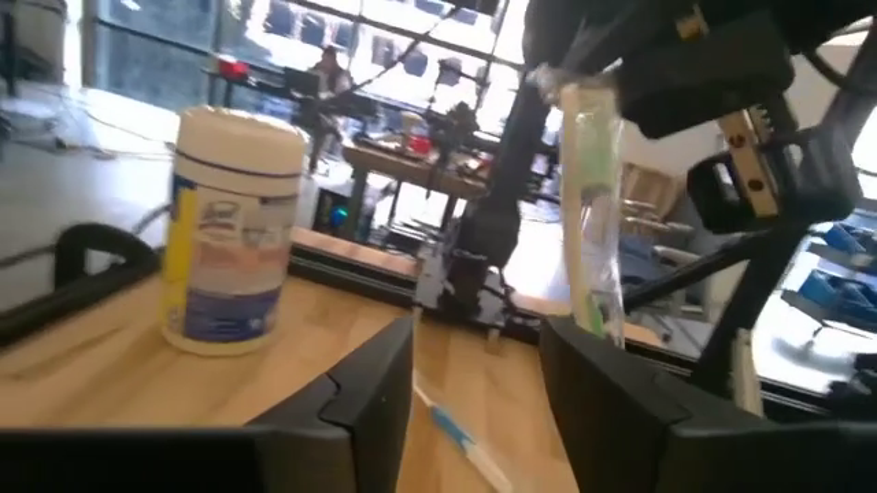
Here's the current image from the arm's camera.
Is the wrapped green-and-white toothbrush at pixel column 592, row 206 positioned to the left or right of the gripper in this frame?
right

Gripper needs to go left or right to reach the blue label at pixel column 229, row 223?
left

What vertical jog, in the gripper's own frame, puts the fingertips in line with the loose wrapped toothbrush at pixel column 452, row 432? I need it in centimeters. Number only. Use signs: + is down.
23.4

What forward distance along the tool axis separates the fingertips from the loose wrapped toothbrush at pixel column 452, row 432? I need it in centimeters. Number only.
22.2

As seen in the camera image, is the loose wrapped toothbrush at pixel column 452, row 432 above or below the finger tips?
below

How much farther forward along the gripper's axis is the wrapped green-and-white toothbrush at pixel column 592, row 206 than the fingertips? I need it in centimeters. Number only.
3.6

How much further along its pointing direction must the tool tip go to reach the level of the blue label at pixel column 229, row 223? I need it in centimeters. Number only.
25.3

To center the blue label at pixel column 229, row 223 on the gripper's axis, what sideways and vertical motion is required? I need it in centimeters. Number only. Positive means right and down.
[-18.6, 4.8]

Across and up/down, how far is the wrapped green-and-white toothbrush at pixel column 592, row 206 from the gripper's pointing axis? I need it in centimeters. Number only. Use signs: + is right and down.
[3.6, -2.2]

